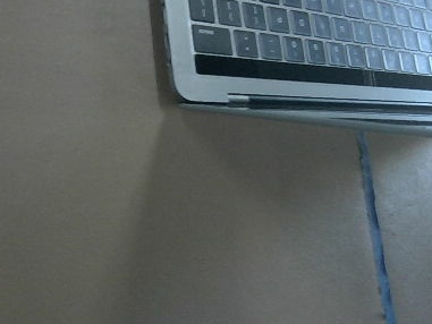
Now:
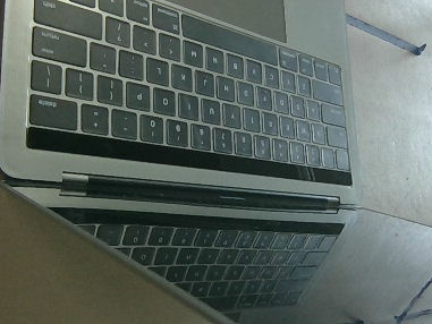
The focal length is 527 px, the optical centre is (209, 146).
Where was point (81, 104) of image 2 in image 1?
[232, 31]
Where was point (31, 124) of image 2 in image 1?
[196, 51]
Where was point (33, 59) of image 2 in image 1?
out of view
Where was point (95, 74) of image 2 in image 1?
[240, 1]
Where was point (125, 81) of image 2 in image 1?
[265, 5]
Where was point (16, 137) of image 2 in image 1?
[186, 65]
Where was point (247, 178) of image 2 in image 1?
[381, 91]
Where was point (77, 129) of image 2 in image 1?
[233, 54]
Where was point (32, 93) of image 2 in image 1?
[192, 23]
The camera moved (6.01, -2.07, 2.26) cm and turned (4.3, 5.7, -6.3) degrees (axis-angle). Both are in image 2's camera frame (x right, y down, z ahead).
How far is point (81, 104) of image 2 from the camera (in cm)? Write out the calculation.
Match in image 1: (232, 31)
Lens distortion: small
With the camera's turn undone = (232, 31) rotated by (-4.3, -5.7, 6.3) degrees = (190, 72)
Disparity in x = 190 - 81 = 109 px
Pixels from centre = 190 - 209 = -19 px
Depth = (focal length * move right - pixels from centre * move ahead) / disparity = (527 * 6.01 - (-19) * 2.26) / 109 = (3167.27 - (-42.94)) / 109 = 3210.21 / 109 = 29.5 cm
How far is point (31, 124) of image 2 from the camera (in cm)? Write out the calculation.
Match in image 1: (196, 51)
Lens distortion: small
With the camera's turn undone = (196, 51) rotated by (-4.3, -5.7, 6.3) degrees = (152, 87)
Disparity in x = 152 - 31 = 121 px
Pixels from centre = 152 - 209 = -57 px
Depth = (focal length * move right - pixels from centre * move ahead) / disparity = (527 * 6.01 - (-57) * 2.26) / 121 = (3167.27 - (-128.82)) / 121 = 3296.09 / 121 = 27.2 cm
